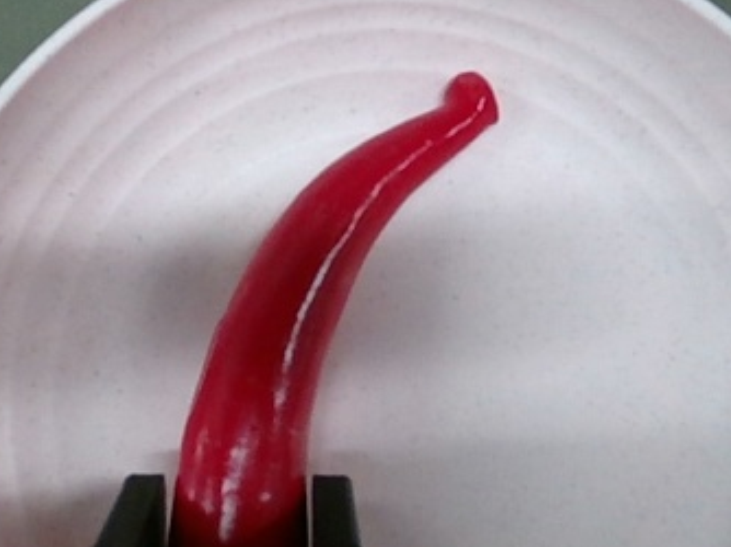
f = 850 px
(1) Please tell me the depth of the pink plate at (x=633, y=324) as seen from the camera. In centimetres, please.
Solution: around 18.2 centimetres
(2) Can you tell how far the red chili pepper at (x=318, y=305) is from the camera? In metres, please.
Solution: around 0.162 metres
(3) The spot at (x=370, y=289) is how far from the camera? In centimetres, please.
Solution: around 17.7 centimetres
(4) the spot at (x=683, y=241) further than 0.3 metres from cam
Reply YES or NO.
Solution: NO
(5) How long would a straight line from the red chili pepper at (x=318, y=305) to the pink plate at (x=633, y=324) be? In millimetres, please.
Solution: around 68 millimetres
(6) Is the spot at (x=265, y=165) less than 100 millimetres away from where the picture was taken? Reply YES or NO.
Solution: NO
